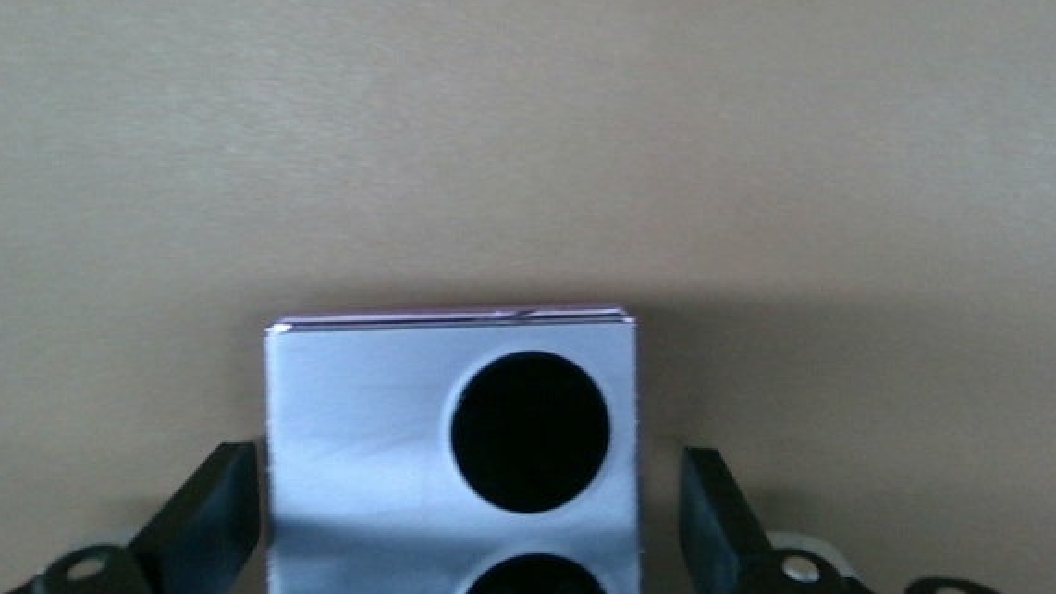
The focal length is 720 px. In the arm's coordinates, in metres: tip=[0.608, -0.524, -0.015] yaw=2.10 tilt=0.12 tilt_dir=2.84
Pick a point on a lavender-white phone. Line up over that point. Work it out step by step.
Lavender-white phone: at (448, 470)
Spot straight below the gripper: (471, 462)
Offset right in the picture ≈ -0.005 m
Offset up in the picture ≈ 0.011 m
Picture right, in the arm's axes = (cos(yaw), sin(yaw)) = (cos(2.10), sin(2.10)) = (-0.505, 0.863)
Picture up, in the arm's axes = (-sin(yaw), cos(yaw)) = (-0.863, -0.505)
Move = offset right × picture right + offset up × picture up = -0.005 × (-0.505, 0.863) + 0.011 × (-0.863, -0.505) = (-0.007, -0.010) m
Target = tip + move = (0.608, -0.524) + (-0.007, -0.010) = (0.601, -0.534) m
Length of the move = √((-0.007)² + (-0.010)²) = 0.012 m
Lined up before moving (within 0.02 m)? 0.012 < 0.02, so yes
